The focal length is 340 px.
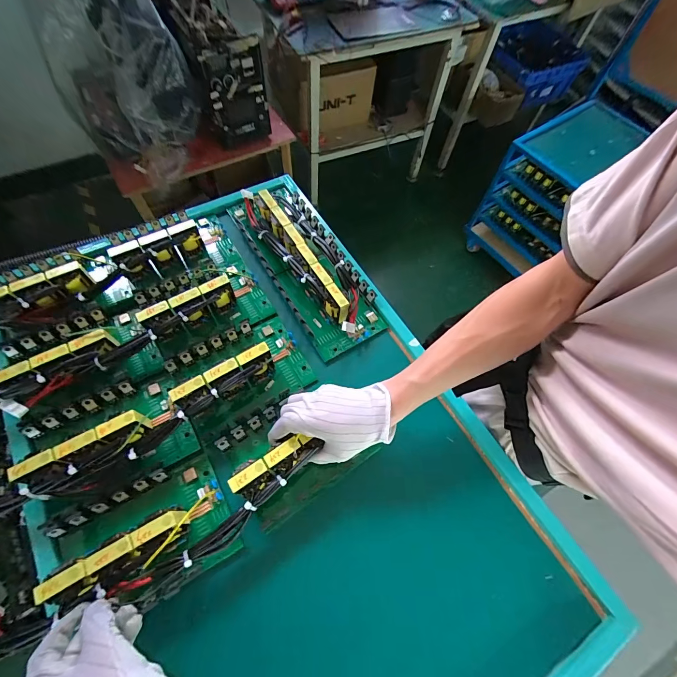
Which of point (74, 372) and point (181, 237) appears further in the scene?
point (181, 237)

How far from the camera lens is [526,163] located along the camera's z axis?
143.6 cm

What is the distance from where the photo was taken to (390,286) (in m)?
1.845

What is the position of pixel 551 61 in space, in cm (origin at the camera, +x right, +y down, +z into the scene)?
(119.5, -155.3, 188.7)

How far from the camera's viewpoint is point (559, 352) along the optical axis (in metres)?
0.381

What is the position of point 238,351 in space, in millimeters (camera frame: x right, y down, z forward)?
(-155, 20, 523)

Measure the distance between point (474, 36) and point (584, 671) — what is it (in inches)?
93.14

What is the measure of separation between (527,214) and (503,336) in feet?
4.893

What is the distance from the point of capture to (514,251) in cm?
171.5

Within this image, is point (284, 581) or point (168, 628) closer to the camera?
point (168, 628)

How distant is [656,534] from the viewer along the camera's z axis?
0.223 m

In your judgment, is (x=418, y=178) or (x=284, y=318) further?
(x=418, y=178)

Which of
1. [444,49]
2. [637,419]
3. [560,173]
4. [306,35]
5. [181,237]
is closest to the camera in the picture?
[637,419]

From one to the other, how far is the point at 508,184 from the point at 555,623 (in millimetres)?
1646

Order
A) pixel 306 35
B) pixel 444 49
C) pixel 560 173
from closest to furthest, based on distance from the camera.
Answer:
pixel 306 35 → pixel 560 173 → pixel 444 49

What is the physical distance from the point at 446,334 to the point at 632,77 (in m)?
1.710

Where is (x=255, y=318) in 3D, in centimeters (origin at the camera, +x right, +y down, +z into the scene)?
(-13.3, -3.1, 54.2)

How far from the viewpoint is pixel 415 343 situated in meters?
0.523

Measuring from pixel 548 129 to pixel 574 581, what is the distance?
1.718 meters

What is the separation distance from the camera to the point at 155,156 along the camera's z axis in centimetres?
112.4

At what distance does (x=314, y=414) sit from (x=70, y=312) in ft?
1.332

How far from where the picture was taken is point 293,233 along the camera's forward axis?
21.76 inches

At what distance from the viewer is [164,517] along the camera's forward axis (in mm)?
367
